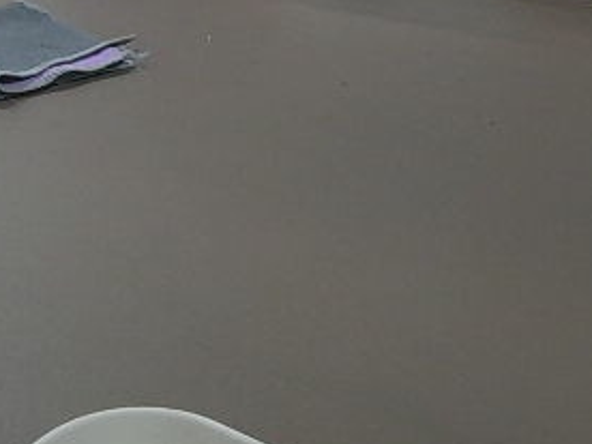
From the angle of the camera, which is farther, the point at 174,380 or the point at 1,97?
the point at 1,97

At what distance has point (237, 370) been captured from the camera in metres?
0.326

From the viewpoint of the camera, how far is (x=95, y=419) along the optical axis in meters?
0.271

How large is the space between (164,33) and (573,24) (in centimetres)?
31.1

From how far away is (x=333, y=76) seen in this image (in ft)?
2.027

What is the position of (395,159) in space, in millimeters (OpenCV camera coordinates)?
(49, -31, 501)

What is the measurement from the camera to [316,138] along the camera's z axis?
522mm

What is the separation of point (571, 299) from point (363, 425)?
0.120m

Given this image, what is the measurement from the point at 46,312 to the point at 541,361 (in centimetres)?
17.2

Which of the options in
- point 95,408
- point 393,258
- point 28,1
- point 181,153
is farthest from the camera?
point 28,1

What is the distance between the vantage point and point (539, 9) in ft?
2.640

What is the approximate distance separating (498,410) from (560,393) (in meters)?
0.025

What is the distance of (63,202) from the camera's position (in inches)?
16.88

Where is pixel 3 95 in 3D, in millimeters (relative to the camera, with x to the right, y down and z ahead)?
(-162, -70, 541)

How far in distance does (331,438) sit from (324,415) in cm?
1.1

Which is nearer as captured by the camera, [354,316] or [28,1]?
[354,316]

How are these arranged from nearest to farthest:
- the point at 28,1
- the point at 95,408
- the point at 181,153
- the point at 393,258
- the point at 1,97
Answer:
the point at 95,408
the point at 393,258
the point at 181,153
the point at 1,97
the point at 28,1

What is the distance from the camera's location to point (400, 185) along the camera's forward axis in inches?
18.56

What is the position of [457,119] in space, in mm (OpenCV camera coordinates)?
(89, -57, 560)

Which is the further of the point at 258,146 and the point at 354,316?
the point at 258,146

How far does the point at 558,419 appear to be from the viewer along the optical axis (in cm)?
31.6

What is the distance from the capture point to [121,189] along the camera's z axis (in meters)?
0.447

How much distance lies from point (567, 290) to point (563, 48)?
0.353 meters
